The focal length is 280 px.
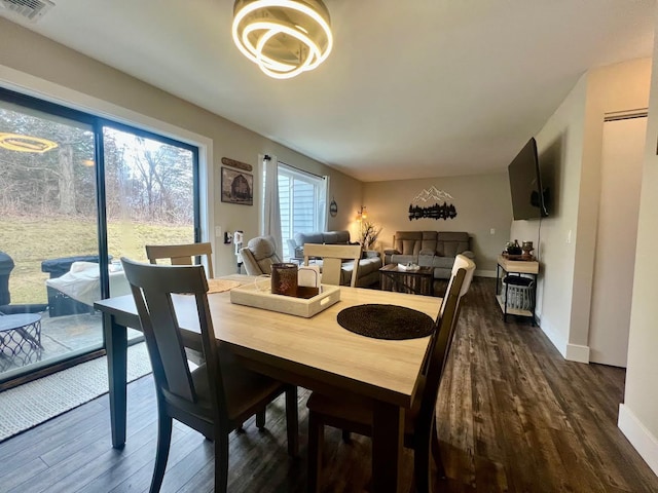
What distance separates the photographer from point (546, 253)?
10.2 feet

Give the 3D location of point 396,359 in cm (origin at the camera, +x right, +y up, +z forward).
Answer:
(20, -34, 83)

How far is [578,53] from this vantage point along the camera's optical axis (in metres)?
1.97

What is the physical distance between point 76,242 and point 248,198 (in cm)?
181

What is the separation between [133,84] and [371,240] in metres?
6.04

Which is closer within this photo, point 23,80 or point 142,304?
point 142,304

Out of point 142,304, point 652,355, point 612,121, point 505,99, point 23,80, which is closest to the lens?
point 142,304

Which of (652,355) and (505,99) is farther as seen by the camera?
(505,99)

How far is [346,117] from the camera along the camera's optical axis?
3193mm

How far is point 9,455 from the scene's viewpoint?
1.35 metres

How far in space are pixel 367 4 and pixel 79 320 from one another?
3.07 m

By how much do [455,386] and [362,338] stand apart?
1424mm

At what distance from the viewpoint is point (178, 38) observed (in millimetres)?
1839

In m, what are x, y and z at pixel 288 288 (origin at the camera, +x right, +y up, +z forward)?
(-0.19, -0.20, 1.34)

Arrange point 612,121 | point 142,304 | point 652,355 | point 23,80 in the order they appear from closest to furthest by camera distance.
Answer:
point 142,304, point 652,355, point 23,80, point 612,121

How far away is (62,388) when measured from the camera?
6.15 ft

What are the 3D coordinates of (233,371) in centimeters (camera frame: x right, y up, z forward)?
(-42, -55, 124)

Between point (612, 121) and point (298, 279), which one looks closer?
point (298, 279)

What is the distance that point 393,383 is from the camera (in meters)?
0.71

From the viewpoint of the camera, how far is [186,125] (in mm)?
2809

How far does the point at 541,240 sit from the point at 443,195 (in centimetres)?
364

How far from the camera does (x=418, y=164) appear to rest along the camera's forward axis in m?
5.59

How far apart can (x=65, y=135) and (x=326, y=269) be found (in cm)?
220
